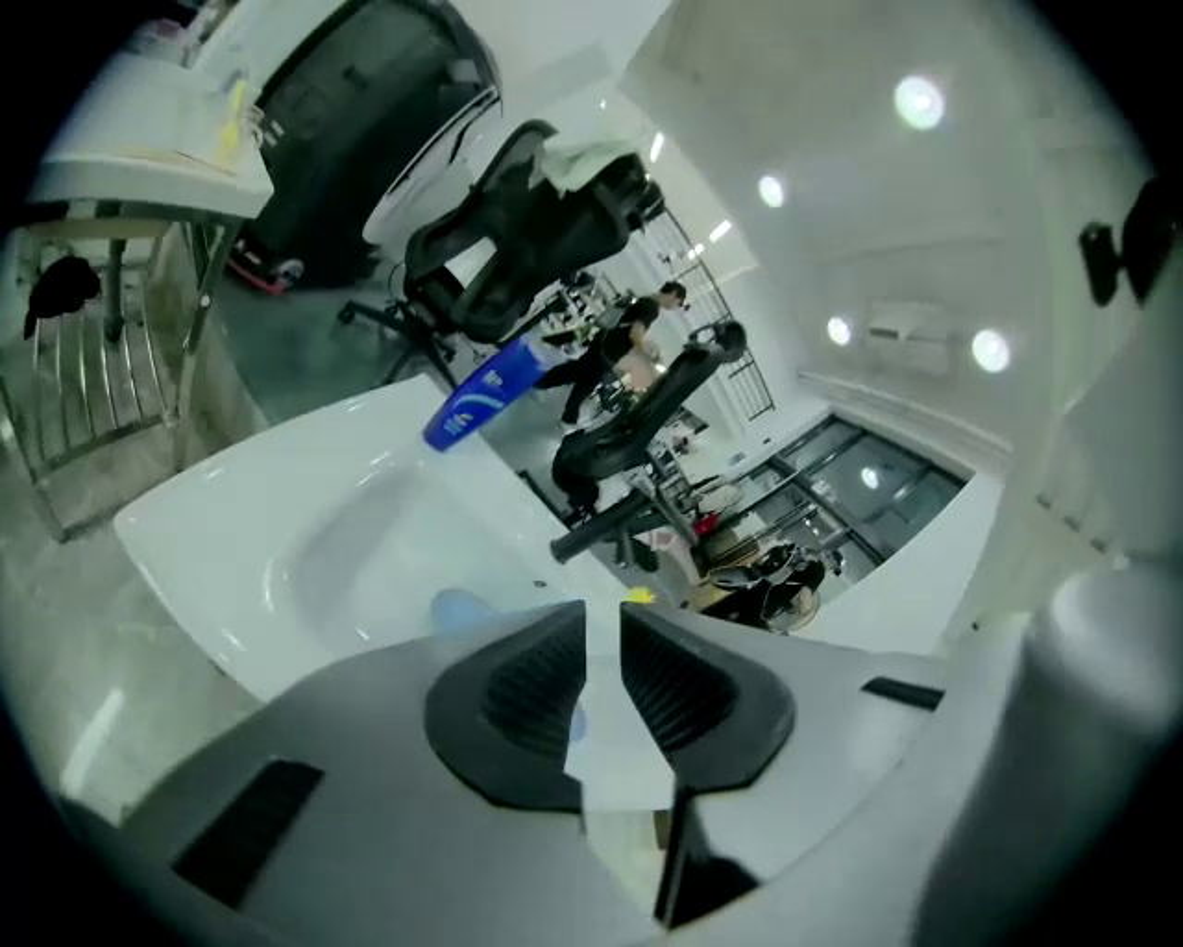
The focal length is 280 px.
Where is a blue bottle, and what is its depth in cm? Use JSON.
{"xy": [511, 372], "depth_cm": 29.3}
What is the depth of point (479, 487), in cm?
37.8
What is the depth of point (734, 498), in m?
4.983
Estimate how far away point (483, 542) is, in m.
0.347
